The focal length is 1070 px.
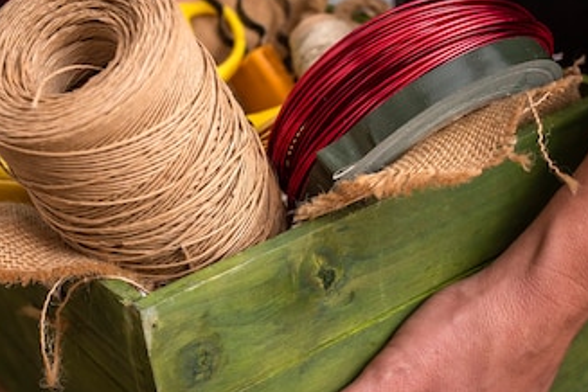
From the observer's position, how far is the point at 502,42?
643 millimetres

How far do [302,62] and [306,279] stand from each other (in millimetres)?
229

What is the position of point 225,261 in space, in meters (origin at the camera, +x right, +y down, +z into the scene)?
(-0.04, 0.03, 0.57)

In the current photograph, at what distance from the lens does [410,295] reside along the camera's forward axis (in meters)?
0.65

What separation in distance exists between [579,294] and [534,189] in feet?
0.30

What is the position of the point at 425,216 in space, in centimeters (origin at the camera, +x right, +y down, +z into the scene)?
(8, 1, 64)

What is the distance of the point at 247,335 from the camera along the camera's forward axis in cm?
58

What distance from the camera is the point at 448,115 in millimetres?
625

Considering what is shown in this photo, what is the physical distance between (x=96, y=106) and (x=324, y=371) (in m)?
0.22

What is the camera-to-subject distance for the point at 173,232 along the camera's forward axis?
0.57m

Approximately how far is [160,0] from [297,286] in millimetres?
173

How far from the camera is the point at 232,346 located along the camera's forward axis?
22.7 inches

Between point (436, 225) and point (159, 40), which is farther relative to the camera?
point (436, 225)

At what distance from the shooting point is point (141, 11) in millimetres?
546

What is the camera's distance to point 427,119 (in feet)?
2.03

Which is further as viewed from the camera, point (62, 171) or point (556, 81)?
point (556, 81)

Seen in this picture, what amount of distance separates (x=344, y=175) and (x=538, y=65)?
0.15m

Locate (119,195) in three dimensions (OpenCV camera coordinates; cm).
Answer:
(-9, 0, 55)

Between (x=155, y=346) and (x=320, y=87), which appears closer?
(x=155, y=346)

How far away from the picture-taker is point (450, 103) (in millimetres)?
624

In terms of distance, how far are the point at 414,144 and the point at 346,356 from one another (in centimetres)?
13
